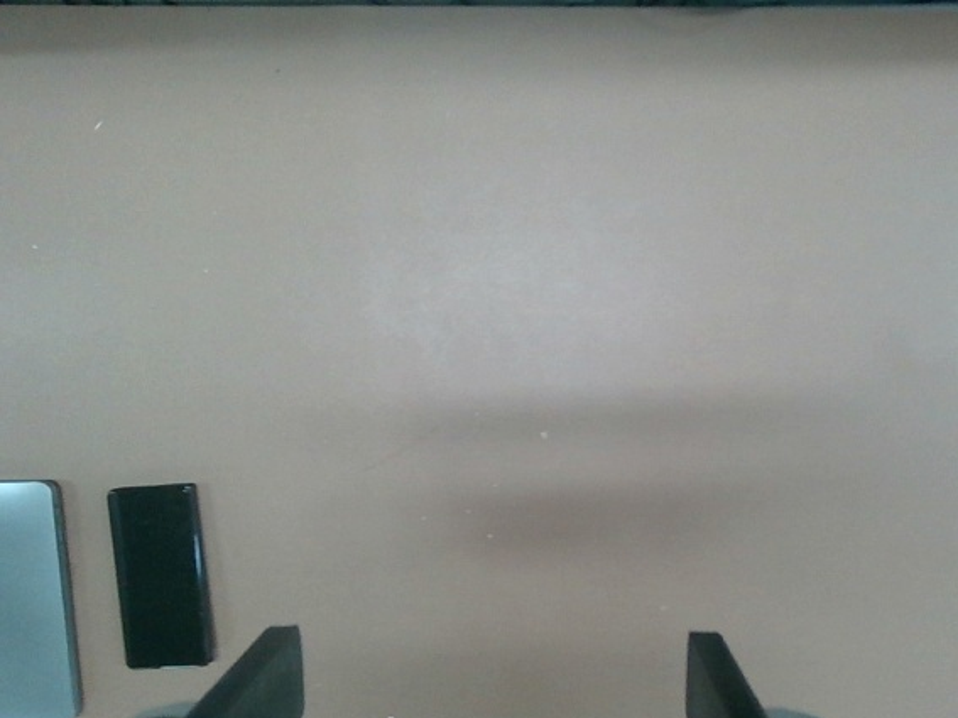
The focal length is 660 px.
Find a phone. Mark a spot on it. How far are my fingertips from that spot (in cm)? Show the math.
Where the fingertips would meet: pixel (501, 646), depth ~ 16.4 cm
Phone: pixel (159, 556), depth ~ 54.8 cm
Forward = object depth - fingertip depth = 54.8 - 16.4 = 38.4 cm
Right of the fingertips ~ -31.5 cm
Down from the fingertips ~ 6.6 cm
Straight-line distance = sqrt(forward**2 + right**2 + down**2) = sqrt(38.4**2 + (-31.5)**2 + 6.6**2) = 50.1 cm
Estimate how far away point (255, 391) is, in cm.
54.1
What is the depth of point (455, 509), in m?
0.55
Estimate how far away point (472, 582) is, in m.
0.56
